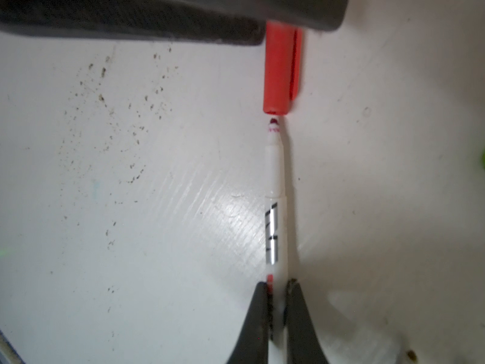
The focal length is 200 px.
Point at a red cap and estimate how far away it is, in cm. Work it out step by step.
Position in the image: (282, 34)
Endpoints: (265, 67), (299, 69)
Apparent size = √((299 − 265)² + (69 − 67)²) = 34 px
Actual size ≈ 1.4 cm
Depth = focal length × actual size ÷ apparent size = 200 × 1.4 ÷ 34 = 8.2 cm
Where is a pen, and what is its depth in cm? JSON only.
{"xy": [276, 238], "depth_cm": 8.8}
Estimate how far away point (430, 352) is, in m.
0.084
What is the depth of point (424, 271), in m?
0.082
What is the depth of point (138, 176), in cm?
11.3
